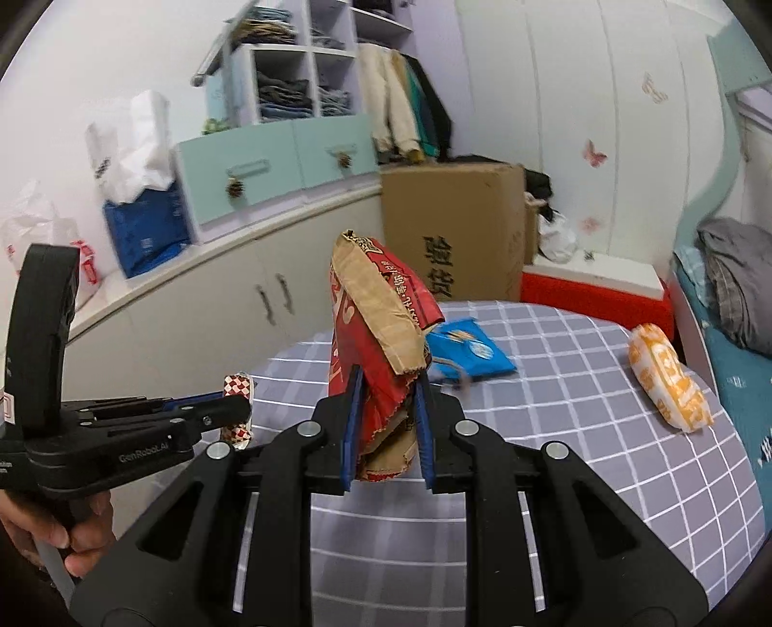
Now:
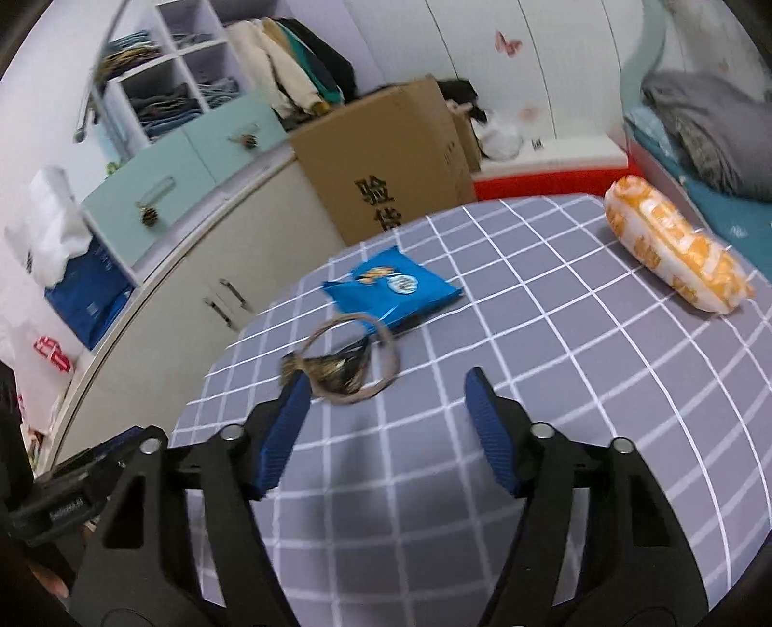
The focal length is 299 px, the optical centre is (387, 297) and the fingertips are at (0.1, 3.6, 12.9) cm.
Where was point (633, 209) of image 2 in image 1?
[647, 348]
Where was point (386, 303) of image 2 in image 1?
[467, 360]
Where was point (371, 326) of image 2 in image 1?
[455, 373]
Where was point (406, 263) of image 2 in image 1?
[482, 335]
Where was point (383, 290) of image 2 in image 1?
[466, 350]
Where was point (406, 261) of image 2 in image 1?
[482, 333]
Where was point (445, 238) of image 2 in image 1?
[509, 325]
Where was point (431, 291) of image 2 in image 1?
[499, 362]
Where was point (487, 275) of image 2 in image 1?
[536, 363]
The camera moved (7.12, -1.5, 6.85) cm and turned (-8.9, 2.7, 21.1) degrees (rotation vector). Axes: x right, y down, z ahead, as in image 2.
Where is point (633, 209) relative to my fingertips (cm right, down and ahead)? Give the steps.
Match in image 1: (647, 348)
Lens distortion: too large to triangulate
Depth ~ 13.7 cm
Right of the camera ~ 15.9 cm
Down from the camera ~ -5.6 cm
Offset = (right, down, depth) - fingertips = (15.9, -5.6, 13.7) - (0.1, 3.6, 12.9) = (15.8, -9.2, 0.8) cm
Between the fingers? no
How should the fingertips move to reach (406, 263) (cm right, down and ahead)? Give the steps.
Match in image 1: (482, 335)
Lens distortion: too large to triangulate
Depth ~ 24.3 cm
Right of the camera = (x - centre x) * depth / focal length = (406 - 387) * 24.3 / 299 = 1.5 cm
Down from the camera = (y - centre y) * depth / focal length = (263 - 297) * 24.3 / 299 = -2.8 cm
Offset = (right, down, depth) - fingertips = (1.5, -2.8, 24.3) - (0.1, 3.6, 12.9) = (1.4, -6.4, 11.4) cm
Between the fingers? no
